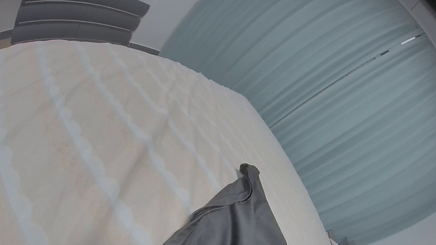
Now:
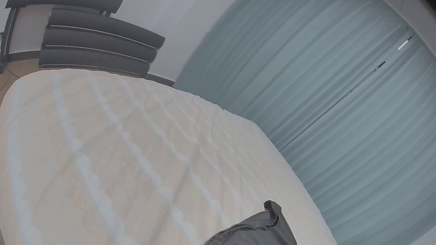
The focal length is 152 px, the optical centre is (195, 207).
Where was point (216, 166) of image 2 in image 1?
[190, 144]
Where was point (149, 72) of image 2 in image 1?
[130, 41]
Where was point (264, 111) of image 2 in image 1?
[255, 85]
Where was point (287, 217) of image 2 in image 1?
[275, 202]
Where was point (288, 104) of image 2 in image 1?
[282, 79]
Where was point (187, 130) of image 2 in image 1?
[155, 98]
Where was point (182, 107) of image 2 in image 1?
[153, 73]
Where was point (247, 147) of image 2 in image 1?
[233, 121]
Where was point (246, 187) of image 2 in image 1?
[227, 168]
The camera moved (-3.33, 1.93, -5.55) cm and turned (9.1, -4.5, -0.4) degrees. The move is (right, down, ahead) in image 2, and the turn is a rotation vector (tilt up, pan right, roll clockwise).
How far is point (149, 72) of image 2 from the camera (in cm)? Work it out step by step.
In image 1: (130, 41)
Lens distortion: too large to triangulate
Depth by eye ≈ 137.0 cm
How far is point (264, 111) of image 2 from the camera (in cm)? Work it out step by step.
In image 1: (255, 85)
Lens distortion: too large to triangulate
Depth by eye ≈ 126.7 cm
